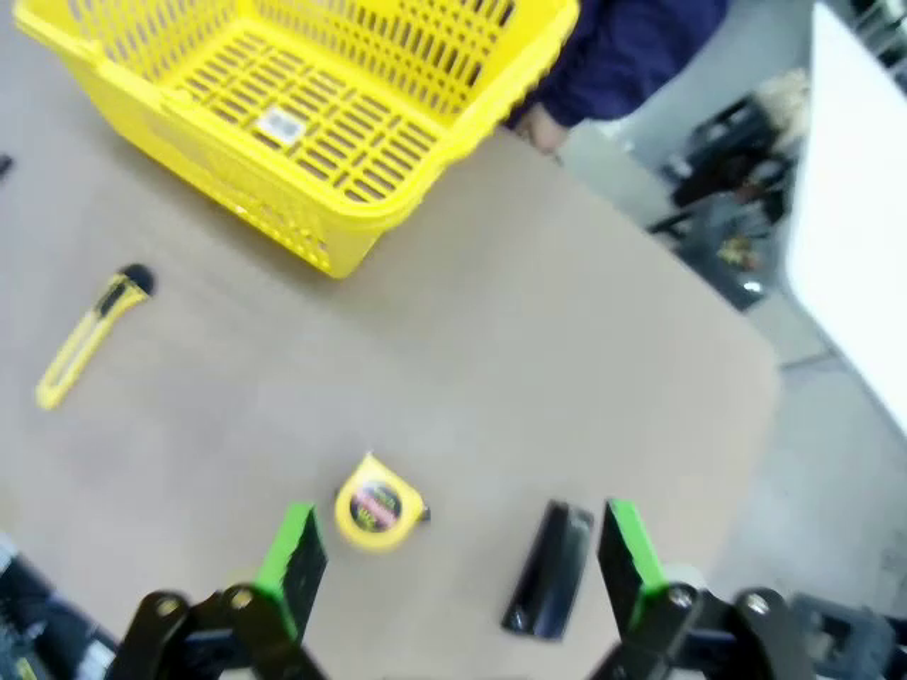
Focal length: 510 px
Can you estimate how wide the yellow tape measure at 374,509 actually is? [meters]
0.060
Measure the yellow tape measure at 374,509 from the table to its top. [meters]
0.021
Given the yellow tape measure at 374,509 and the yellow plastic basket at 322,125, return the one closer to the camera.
yellow tape measure
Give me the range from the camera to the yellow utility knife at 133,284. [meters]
0.356
